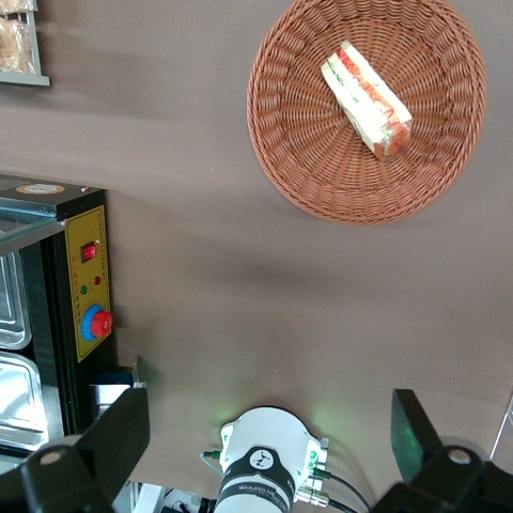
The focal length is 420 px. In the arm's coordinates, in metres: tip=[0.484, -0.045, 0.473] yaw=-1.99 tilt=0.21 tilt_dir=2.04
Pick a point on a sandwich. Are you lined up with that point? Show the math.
Sandwich: at (366, 96)
Where the gripper would land: (335, 197)
Error right in the picture ≈ 0.036 m
Error up in the picture ≈ 0.128 m
Picture right, in the arm's axes = (cos(yaw), sin(yaw)) = (cos(-1.99), sin(-1.99)) = (-0.407, -0.913)
Picture up, in the arm's axes = (-sin(yaw), cos(yaw)) = (0.913, -0.407)
Move = error right · picture right + error up · picture up = 0.036 · (-0.407, -0.913) + 0.128 · (0.913, -0.407) = (0.102, -0.085) m
Goal = tip + move = (0.484, -0.045) + (0.102, -0.085) = (0.586, -0.130) m
Distance to move = √(0.102² + (-0.085)²) = 0.133 m
Lined up (within 0.02 m)? 0.133 ≥ 0.02, so no
